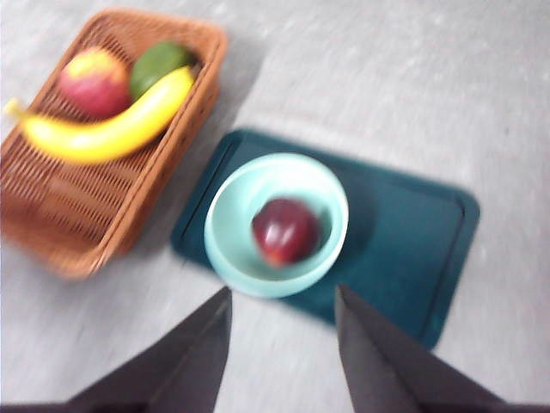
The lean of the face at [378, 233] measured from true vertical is 88 degrees.
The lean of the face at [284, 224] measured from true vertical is 77 degrees.
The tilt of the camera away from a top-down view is 25 degrees.
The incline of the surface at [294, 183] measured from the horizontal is 51 degrees.
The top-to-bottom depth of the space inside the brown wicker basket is 2.1 inches.
